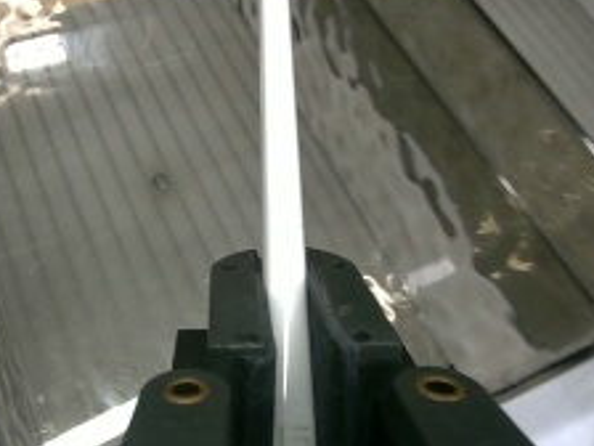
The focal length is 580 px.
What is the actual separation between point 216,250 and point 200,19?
0.419 ft

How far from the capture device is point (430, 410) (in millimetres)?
67

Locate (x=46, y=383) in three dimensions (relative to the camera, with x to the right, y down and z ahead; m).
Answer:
(-0.087, 0.056, 0.188)

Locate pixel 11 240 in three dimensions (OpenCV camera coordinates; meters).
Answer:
(-0.111, 0.006, 0.211)

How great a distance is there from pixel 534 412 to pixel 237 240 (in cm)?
13.1

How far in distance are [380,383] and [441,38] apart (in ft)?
0.601

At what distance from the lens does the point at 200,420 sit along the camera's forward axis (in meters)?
0.064

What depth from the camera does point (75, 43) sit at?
0.866ft

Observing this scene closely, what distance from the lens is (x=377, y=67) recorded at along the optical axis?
23.8 cm

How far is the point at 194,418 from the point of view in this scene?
6.4cm

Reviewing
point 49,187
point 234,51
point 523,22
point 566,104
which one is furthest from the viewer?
point 523,22

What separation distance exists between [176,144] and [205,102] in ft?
0.090

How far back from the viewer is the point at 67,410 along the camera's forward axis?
0.185m

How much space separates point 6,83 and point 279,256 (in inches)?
7.84

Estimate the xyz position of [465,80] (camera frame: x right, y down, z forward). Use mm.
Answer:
(62, -53, 227)

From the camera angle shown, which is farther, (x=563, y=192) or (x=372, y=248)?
(x=372, y=248)

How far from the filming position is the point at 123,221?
0.737 feet

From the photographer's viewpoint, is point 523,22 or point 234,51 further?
point 523,22

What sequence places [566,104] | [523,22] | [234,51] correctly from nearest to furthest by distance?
[234,51] → [566,104] → [523,22]

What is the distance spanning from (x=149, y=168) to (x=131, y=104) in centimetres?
3.5

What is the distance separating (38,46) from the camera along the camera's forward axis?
0.259 m

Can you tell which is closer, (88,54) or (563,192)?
(563,192)

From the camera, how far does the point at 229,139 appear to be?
255 mm
